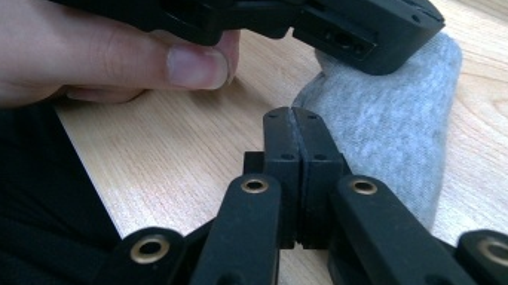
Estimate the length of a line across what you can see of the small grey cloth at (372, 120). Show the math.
Physical size: about 4.1 cm
Edges: (314, 112), (446, 132)
Size in pixels = sqrt((446 - 314)^2 + (132 - 112)^2) = 134 px
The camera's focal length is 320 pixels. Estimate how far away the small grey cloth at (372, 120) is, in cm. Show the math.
Distance = focal length * physical size / size in pixels = 320 * 4.1 / 134 = 9.8 cm
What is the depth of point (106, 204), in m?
0.127
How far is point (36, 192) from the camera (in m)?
0.194
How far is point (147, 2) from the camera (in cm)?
8.0
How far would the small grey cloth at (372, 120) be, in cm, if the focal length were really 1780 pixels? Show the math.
Distance = focal length * physical size / size in pixels = 1780 * 4.1 / 134 = 54.5 cm
